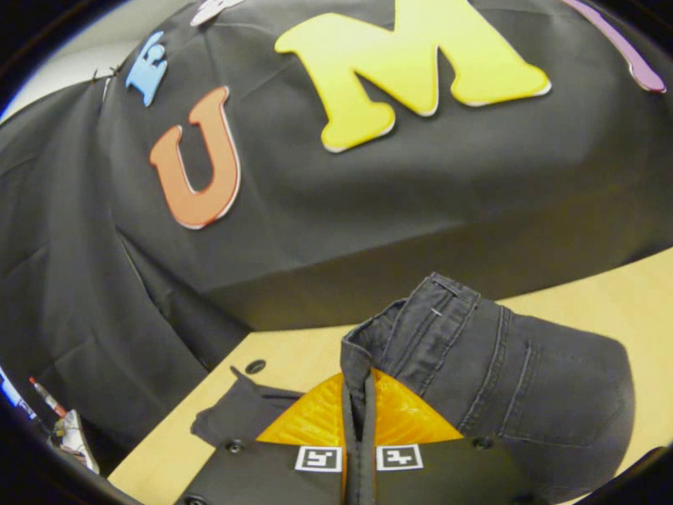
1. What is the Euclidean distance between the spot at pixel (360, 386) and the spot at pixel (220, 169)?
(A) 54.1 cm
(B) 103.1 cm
A
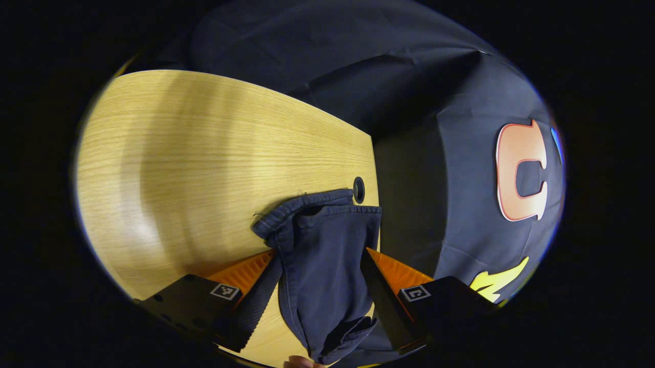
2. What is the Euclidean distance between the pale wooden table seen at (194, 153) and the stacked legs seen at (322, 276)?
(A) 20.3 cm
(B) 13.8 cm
A
